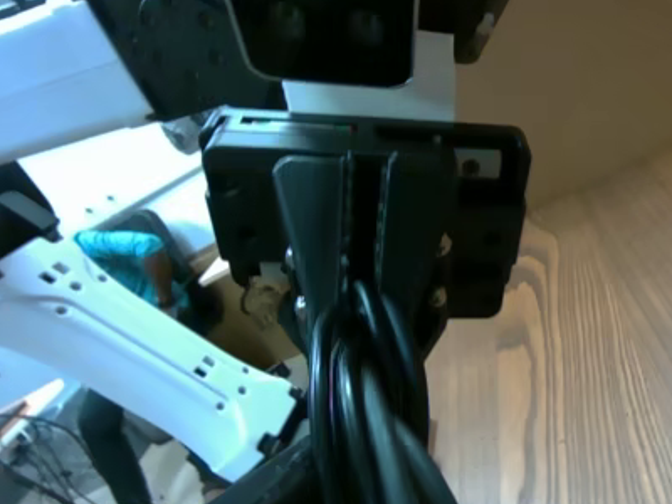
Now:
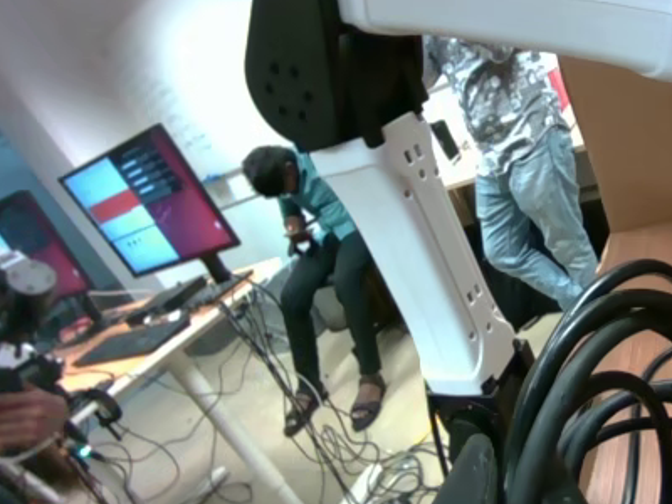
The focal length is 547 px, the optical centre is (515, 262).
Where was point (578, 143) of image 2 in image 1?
hidden
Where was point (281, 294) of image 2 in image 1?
[78, 420]
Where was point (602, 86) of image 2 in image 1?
hidden
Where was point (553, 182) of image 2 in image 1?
hidden
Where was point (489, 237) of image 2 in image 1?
hidden
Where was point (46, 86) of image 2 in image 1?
out of view
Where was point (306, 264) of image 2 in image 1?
hidden
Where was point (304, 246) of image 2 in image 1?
hidden
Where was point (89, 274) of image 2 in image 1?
out of view
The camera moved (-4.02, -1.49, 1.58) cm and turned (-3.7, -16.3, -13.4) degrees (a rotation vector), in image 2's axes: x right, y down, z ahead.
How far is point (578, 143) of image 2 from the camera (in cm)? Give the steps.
Same point in image 1: hidden, so can't triangulate
Estimated depth ≈ 172.3 cm
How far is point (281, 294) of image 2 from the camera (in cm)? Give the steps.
Same point in image 1: (78, 420)
Lens distortion: small
Without the rotation = (78, 420) rotated by (3.7, 16.3, 13.4) degrees = (277, 290)
Disparity in x = 277 - 281 = -4 px, too small to triangulate
Estimated depth ≈ 266.2 cm
